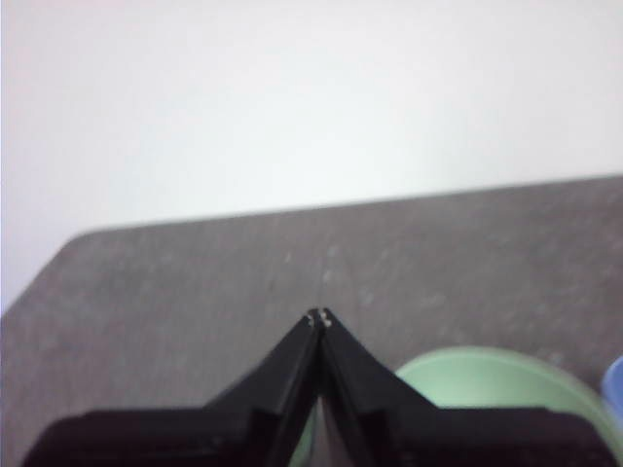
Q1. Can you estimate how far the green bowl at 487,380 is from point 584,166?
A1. Point 584,166 and the green bowl at 487,380 are 72.7 centimeters apart.

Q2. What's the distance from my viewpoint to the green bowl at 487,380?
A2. From the viewpoint of this photo, the green bowl at 487,380 is 34.5 centimeters away.

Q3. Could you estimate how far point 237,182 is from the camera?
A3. Point 237,182 sits 81.7 centimeters from the camera.

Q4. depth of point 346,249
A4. From the viewpoint of this photo, point 346,249 is 68.9 centimeters away.

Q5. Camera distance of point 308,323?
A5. In this image, the depth of point 308,323 is roughly 11.8 centimeters.

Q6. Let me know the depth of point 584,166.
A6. Seen from the camera, point 584,166 lies at a depth of 89.6 centimeters.

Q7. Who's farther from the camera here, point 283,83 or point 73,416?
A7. Of the pair point 283,83 and point 73,416, the one farther out is point 283,83.

